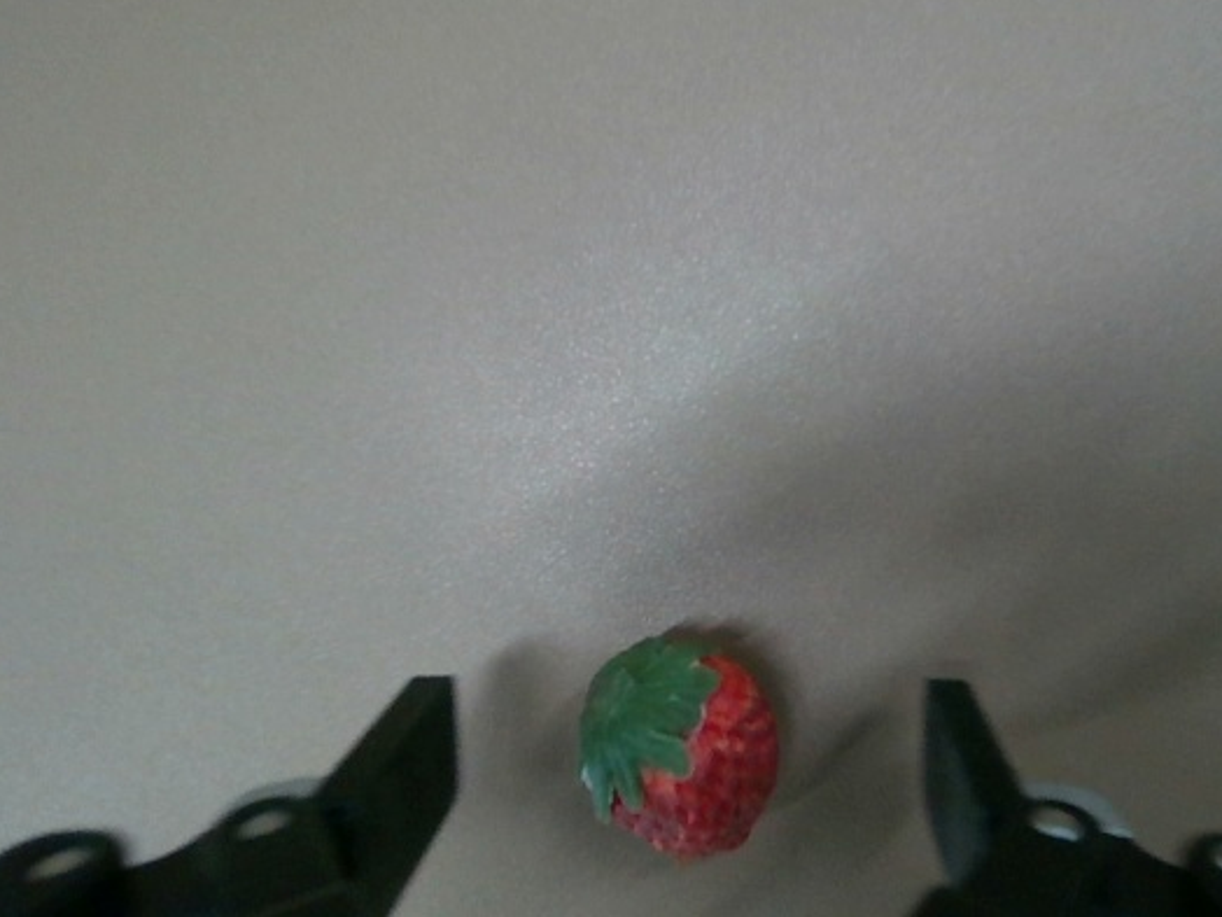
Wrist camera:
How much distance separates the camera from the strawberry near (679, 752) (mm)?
144 mm
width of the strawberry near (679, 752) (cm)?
3.5 cm
